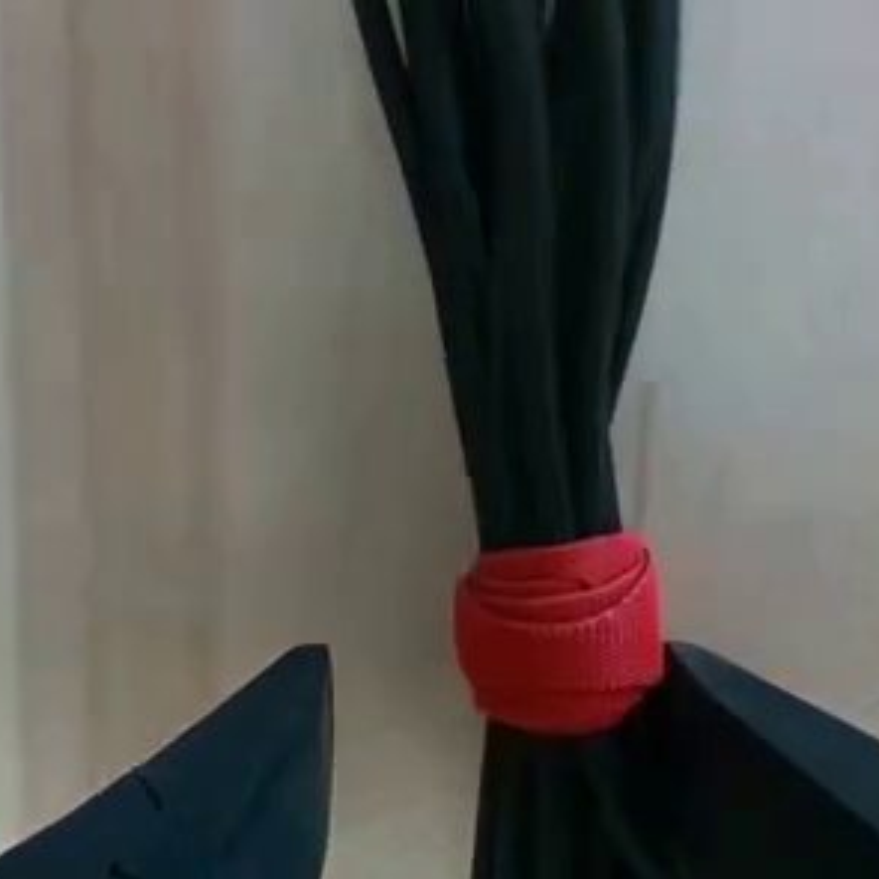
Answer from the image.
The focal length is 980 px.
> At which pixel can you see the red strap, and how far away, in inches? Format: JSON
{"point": [558, 630], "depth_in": 4}
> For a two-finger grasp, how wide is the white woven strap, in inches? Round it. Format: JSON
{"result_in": null}
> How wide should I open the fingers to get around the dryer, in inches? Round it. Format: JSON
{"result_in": null}
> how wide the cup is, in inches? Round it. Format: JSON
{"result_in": null}
